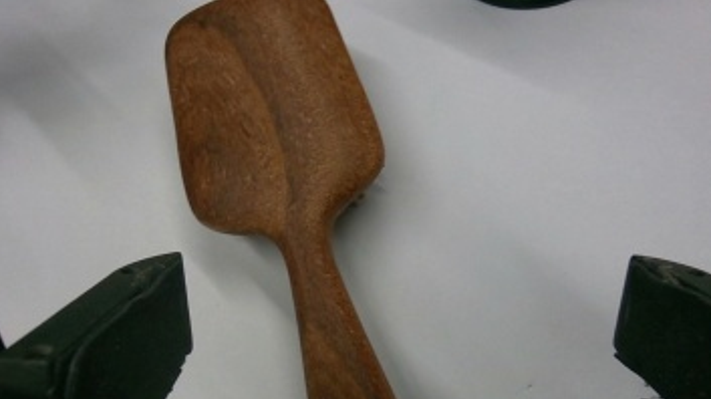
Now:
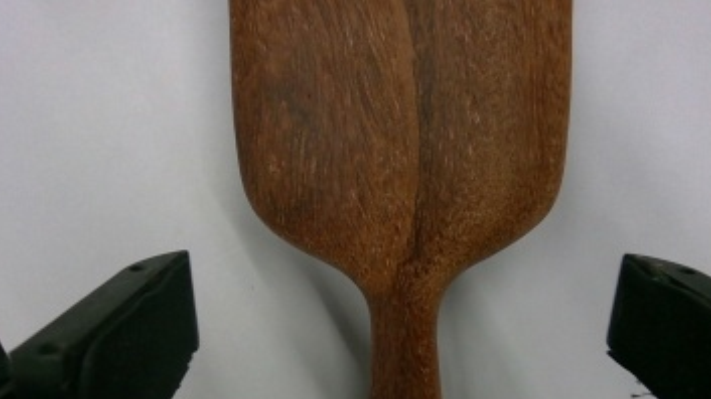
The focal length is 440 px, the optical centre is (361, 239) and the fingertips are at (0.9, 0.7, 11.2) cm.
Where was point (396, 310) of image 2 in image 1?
[293, 238]
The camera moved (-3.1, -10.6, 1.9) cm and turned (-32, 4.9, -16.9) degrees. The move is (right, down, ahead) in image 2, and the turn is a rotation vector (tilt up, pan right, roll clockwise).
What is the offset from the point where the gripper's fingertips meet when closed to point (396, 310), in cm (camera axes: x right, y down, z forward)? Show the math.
In image 1: (293, 238)
Lens distortion: small
With the camera's turn undone = (293, 238) rotated by (32, -4.9, 16.9) degrees = (282, -69)
Disparity in y = -69 - 310 = -379 px
Pixels from centre = -69 - 239 = -308 px
Depth = (focal length · move down - pixels from centre · move ahead) / disparity = (440 · (-10.6) - (-308) · 1.9) / (-379) = (-4664 - (-585.2)) / (-379) = -4078.8 / (-379) = 10.8 cm
Right of the camera = (x - centre x) · depth / focal length = (396 - 361) · 10.8 / 440 = 0.9 cm
Down from the camera = (y - centre y) · depth / focal length = (310 - 239) · 10.8 / 440 = 1.7 cm
Offset = (right, down, depth) - fingertips = (0.9, 1.7, 10.8) - (0.9, 0.7, 11.2) = (0.0, 1.0, -0.4) cm
Is that point where the fingertips would close? yes
